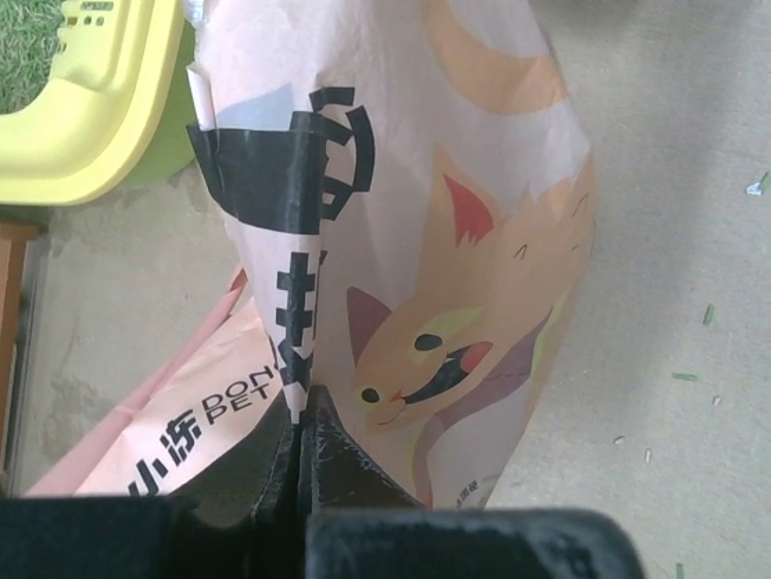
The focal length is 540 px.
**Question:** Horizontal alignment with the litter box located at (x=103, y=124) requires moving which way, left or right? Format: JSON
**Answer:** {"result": "left"}

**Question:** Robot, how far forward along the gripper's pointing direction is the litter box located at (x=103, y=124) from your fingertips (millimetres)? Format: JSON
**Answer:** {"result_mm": 139}

